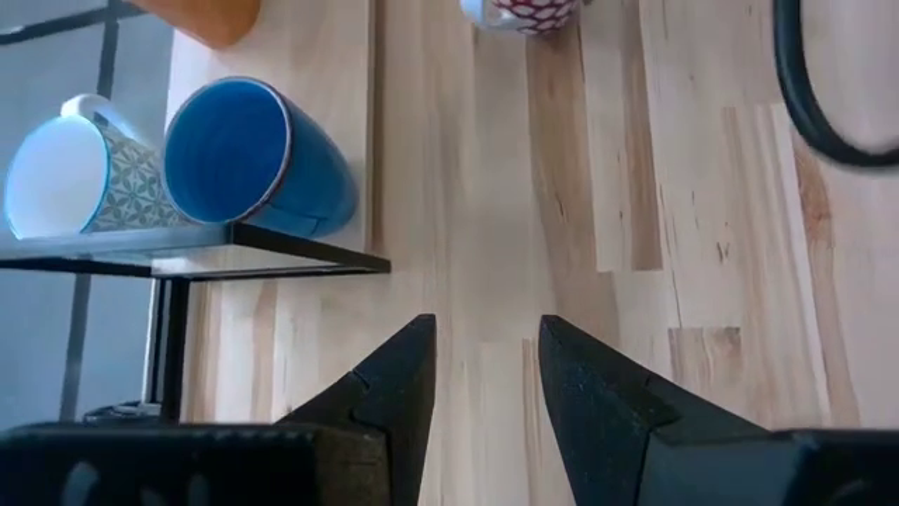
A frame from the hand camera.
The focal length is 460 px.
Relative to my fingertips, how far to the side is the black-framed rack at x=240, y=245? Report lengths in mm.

104 mm to the left.

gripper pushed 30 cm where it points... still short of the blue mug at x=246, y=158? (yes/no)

no

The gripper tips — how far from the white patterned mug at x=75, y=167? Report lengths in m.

My estimate: 0.299 m.

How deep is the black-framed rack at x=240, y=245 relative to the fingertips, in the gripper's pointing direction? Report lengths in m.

That'd be 0.094 m.

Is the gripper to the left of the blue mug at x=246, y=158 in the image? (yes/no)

no

